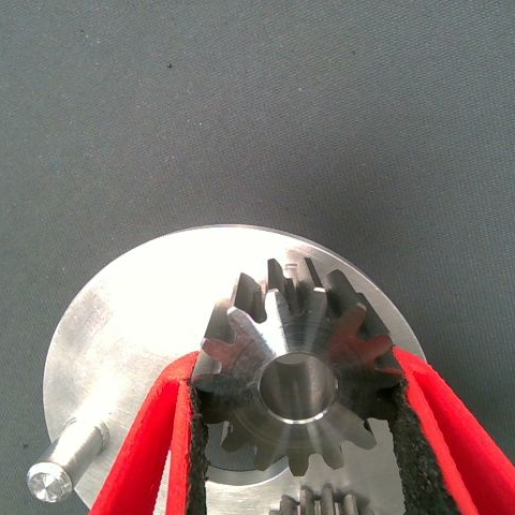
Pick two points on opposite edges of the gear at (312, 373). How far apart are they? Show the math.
True size ≈ 3.8 cm
Opposite edges: (203, 339), (385, 396)
Size in pixels = √((385 − 203)² + (396 − 339)²) = 191 px
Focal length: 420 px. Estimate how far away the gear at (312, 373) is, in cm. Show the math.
Distance from the camera = focal length × true size / size in pixels = 420 × 3.8 / 191 = 8.4 cm
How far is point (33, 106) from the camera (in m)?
0.130
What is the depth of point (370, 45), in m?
0.121
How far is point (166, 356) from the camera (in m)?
0.140
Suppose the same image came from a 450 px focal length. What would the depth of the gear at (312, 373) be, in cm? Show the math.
Distance from the camera = focal length × true size / size in pixels = 450 × 3.8 / 191 = 9.0 cm
